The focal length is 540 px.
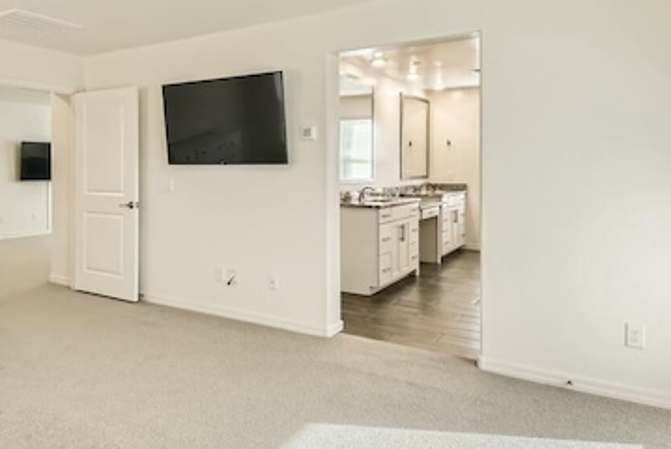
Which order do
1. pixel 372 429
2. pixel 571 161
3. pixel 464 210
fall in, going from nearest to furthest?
pixel 372 429 < pixel 571 161 < pixel 464 210

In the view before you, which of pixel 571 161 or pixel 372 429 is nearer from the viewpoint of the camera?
pixel 372 429

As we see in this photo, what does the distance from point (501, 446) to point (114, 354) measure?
2356 millimetres

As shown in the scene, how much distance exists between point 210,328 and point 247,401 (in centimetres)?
134

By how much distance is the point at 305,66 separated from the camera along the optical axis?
401cm

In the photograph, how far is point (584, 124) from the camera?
3.22 m

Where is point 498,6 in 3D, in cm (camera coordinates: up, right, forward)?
(132, 96, 335)

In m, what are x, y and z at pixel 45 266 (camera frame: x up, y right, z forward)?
(-0.53, -3.63, 6.40)

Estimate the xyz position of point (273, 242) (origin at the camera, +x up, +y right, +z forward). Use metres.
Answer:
(-0.13, -0.51, 4.28)

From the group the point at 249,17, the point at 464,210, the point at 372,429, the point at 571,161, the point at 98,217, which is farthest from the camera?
the point at 464,210

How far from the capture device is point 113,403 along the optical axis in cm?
282

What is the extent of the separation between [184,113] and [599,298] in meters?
3.23

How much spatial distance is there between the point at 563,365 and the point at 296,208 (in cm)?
198

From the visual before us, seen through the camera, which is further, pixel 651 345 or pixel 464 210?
pixel 464 210

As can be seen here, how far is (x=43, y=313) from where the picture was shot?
4.39 metres

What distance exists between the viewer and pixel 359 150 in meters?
6.93

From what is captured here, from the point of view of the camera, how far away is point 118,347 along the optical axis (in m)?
3.66

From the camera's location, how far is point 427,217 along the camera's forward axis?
7.05 meters

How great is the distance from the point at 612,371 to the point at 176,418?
236cm

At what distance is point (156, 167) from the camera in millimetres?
4778

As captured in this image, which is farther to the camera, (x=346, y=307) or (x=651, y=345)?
(x=346, y=307)

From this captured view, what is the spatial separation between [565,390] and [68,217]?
15.5 feet

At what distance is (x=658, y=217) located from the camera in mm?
3124
